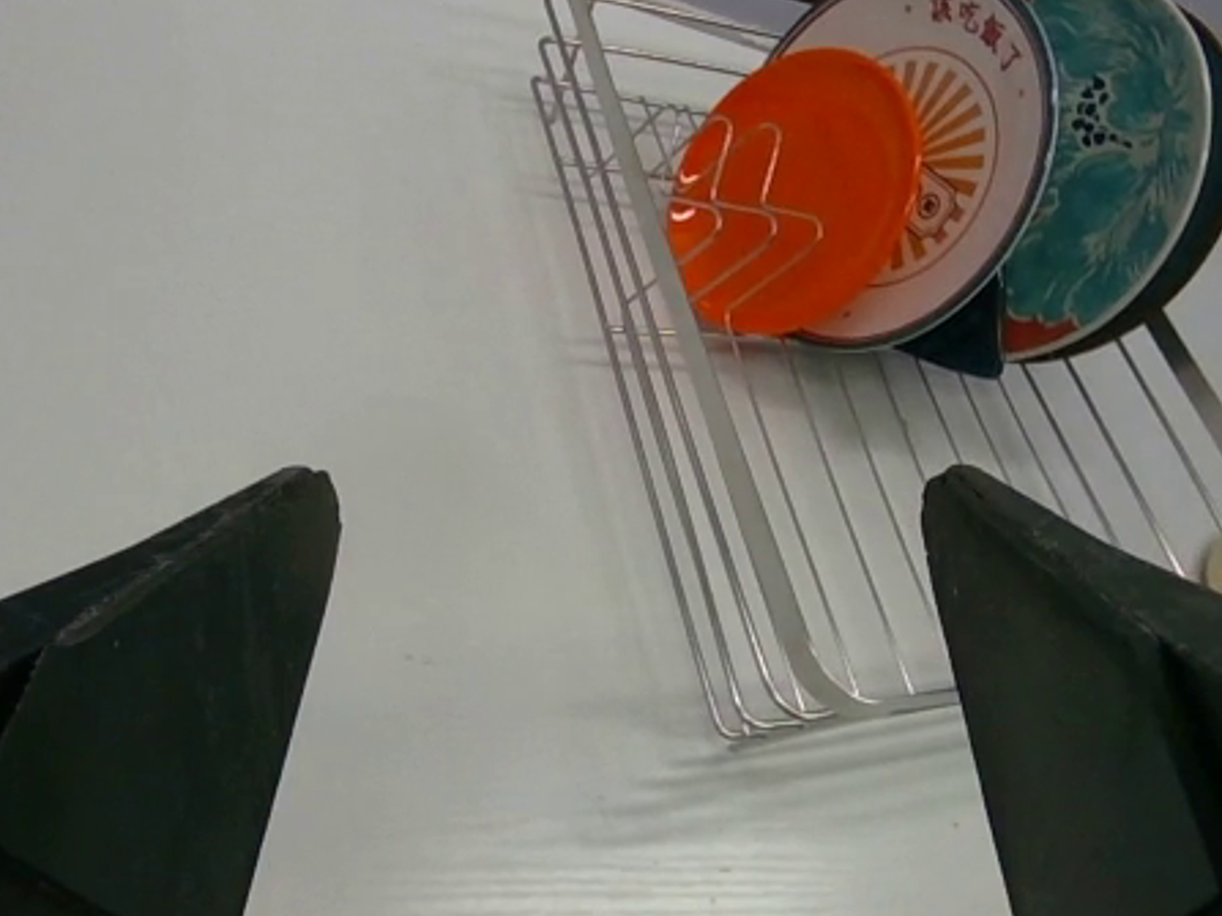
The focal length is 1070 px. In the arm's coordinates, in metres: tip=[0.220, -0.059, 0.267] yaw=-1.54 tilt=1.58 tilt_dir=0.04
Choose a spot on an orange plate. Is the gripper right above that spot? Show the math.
Orange plate: pixel (813, 140)
Where the gripper would land: (297, 908)
Error right in the image ≈ 0.158 m
Error up in the image ≈ 0.344 m
Image right, in the arm's axes = (cos(yaw), sin(yaw)) = (cos(-1.54), sin(-1.54)) = (0.031, -1.000)
Image up, in the arm's axes = (-sin(yaw), cos(yaw)) = (1.000, 0.031)
Move = error right * image right + error up * image up = 0.158 * (0.031, -1.000) + 0.344 * (1.000, 0.031) = (0.349, -0.147) m
Goal = tip + move = (0.220, -0.059) + (0.349, -0.147) = (0.569, -0.206) m
Length of the move = sqrt(0.349^2 + (-0.147)^2) = 0.379 m
Lined up (within 0.02 m)? 0.379 >= 0.02, so no
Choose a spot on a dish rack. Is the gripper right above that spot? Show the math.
Dish rack: pixel (788, 455)
Where the gripper would land: (297, 908)
Error right in the image ≈ 0.193 m
Error up in the image ≈ 0.229 m
Image right, in the arm's axes = (cos(yaw), sin(yaw)) = (cos(-1.54), sin(-1.54)) = (0.031, -1.000)
Image up, in the arm's axes = (-sin(yaw), cos(yaw)) = (1.000, 0.031)
Move = error right * image right + error up * image up = 0.193 * (0.031, -1.000) + 0.229 * (1.000, 0.031) = (0.235, -0.186) m
Goal = tip + move = (0.220, -0.059) + (0.235, -0.186) = (0.455, -0.245) m
Length of the move = sqrt(0.235^2 + (-0.186)^2) = 0.300 m
Lined up (within 0.02 m)? 0.300 >= 0.02, so no
